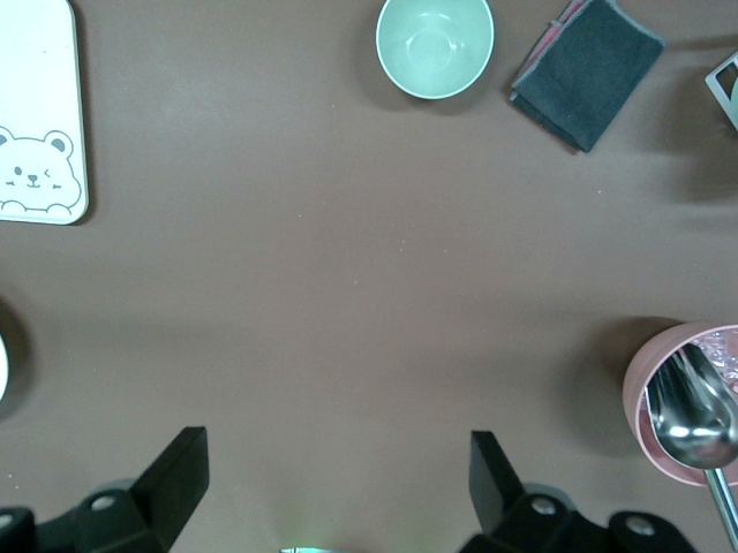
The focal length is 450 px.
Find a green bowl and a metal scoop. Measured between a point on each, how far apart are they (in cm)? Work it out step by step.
Green bowl: at (434, 43), depth ≈ 48.6 cm
Metal scoop: at (693, 408), depth ≈ 51.2 cm
Offset across the image ≈ 51.0 cm
Depth offset = 51.2 − 48.6 = 2.6 cm
Total distance = √(offset across the image² + depth offset²) = √(51.0² + 2.6²) = 51.1 cm
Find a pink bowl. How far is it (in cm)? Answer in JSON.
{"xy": [657, 350], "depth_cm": 49.6}
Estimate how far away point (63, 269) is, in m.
0.565
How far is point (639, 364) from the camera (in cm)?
51.2
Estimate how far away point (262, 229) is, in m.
0.546
